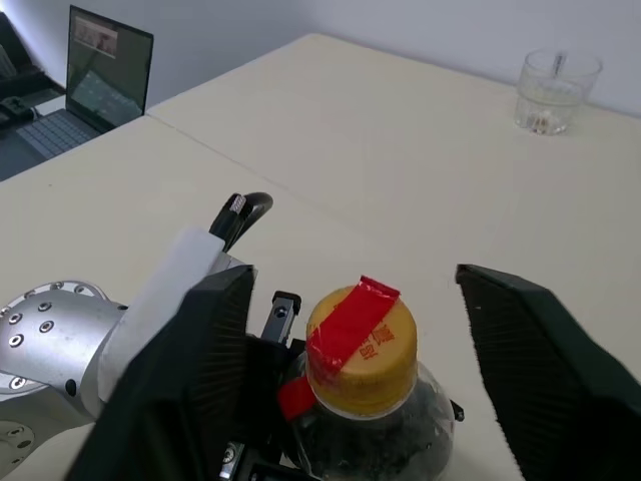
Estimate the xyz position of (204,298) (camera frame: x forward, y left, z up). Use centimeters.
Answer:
(7.8, 2.2, -1.1)

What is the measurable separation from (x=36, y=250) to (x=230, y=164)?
0.228m

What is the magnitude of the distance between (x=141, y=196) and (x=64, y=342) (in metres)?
0.328

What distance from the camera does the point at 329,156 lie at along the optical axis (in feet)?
1.624

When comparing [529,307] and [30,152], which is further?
[30,152]

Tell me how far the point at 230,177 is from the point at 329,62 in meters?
0.341

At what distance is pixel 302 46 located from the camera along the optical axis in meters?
0.736

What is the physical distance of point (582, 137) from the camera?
1.660 ft

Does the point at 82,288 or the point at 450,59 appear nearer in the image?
the point at 82,288

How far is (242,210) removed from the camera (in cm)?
16.4

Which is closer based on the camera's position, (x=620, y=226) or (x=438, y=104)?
(x=620, y=226)

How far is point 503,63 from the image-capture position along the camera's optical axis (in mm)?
605

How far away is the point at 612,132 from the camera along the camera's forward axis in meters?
0.512

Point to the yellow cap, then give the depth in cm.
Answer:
(362, 352), 10.1 cm

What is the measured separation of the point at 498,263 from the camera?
0.369 meters

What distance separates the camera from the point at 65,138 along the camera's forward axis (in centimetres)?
78.4

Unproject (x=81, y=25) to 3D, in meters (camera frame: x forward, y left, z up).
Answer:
(0.796, 0.483, 0.441)

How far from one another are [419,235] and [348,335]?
309mm
